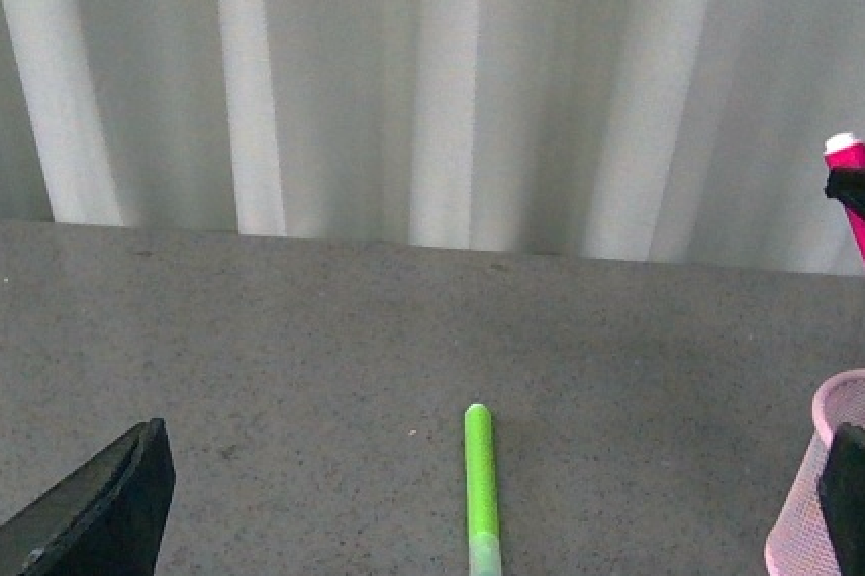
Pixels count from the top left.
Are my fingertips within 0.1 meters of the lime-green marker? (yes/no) No
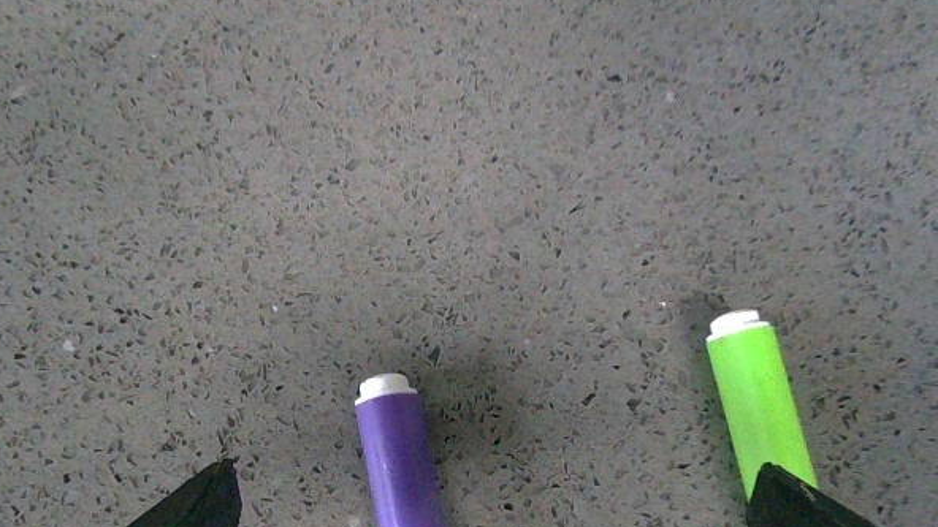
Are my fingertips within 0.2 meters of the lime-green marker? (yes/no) Yes
